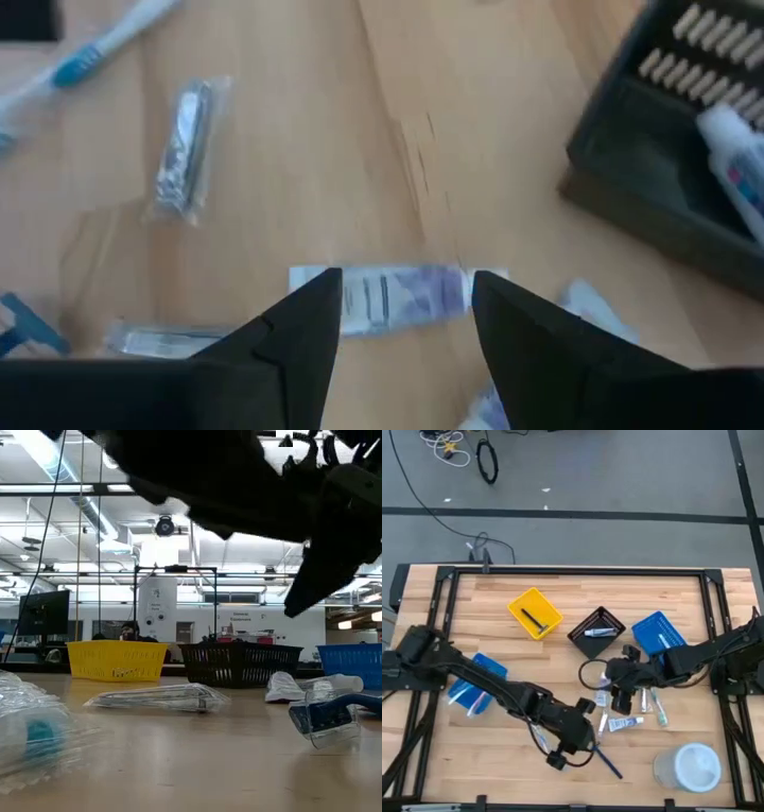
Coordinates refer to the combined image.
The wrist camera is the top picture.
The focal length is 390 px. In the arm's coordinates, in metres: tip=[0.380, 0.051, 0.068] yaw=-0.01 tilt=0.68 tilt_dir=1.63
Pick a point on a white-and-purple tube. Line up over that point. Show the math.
White-and-purple tube: at (394, 296)
Where the gripper would land: (411, 305)
Gap right in the picture ≈ -0.008 m
Gap up in the picture ≈ 0.004 m
Picture right, in the arm's axes = (cos(yaw), sin(yaw)) = (cos(-0.01), sin(-0.01)) = (1.000, -0.010)
Picture up, in the arm's axes = (-sin(yaw), cos(yaw)) = (0.010, 1.000)
Move = gap right × picture right + gap up × picture up = -0.008 × (1.000, -0.010) + 0.004 × (0.010, 1.000) = (-0.008, 0.004) m
Target = tip + move = (0.380, 0.051) + (-0.008, 0.004) = (0.372, 0.055) m
Length of the move = √((-0.008)² + 0.004²) = 0.009 m
Lined up before moving (within 0.02 m)? 0.009 < 0.02, so yes
